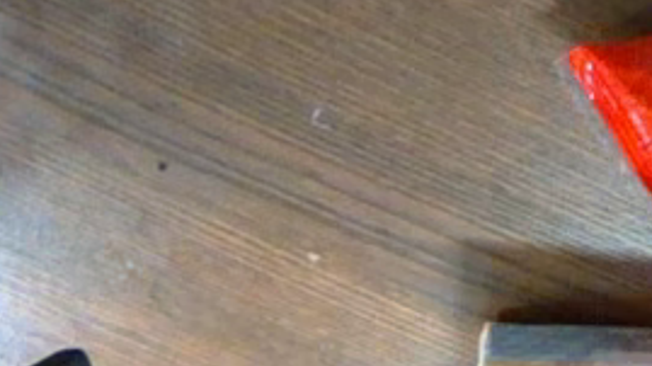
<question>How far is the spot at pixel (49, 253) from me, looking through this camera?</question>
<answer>about 27.0 centimeters</answer>
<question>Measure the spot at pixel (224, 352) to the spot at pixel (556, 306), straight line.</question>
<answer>about 10.9 centimeters</answer>
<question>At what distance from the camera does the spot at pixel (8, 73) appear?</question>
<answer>about 24.5 centimeters</answer>
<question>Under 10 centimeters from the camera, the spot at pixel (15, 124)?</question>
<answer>no</answer>
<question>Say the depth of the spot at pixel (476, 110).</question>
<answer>about 21.9 centimeters</answer>
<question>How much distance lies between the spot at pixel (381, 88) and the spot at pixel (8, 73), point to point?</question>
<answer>about 10.7 centimeters</answer>
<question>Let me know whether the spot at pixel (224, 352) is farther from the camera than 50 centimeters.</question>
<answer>no</answer>
